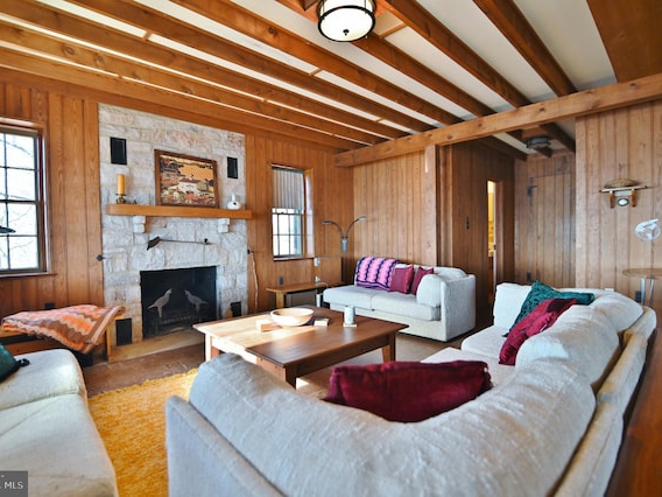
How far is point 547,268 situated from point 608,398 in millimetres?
6168

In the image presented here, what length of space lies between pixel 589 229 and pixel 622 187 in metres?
0.50

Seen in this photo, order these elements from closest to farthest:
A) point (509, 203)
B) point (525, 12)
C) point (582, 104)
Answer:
point (525, 12)
point (582, 104)
point (509, 203)

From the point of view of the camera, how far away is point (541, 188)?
6266mm

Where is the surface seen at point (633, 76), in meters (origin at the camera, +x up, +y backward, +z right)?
(1.49, -3.09, 2.62)

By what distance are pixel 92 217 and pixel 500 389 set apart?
381 cm

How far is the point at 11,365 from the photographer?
1.78 metres

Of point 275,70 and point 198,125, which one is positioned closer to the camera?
point 275,70

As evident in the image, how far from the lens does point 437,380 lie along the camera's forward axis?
90 centimetres

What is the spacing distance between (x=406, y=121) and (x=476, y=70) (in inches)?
56.0

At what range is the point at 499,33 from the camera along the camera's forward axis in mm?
2563

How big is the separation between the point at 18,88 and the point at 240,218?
93.4 inches

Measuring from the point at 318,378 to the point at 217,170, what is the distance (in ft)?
9.26

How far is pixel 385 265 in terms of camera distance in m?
4.80

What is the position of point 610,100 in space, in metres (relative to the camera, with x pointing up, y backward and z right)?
(1.34, -3.22, 2.53)

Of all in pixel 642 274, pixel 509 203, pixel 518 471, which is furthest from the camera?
pixel 509 203

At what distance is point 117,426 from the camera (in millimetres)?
2042

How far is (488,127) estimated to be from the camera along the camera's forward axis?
4000 mm

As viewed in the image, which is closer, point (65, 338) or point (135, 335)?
point (65, 338)

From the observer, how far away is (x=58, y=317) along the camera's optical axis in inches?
108

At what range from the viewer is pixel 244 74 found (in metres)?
3.12

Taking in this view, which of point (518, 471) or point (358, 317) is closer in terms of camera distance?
point (518, 471)

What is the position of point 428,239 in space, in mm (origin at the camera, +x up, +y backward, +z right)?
(120, -4724, 1311)
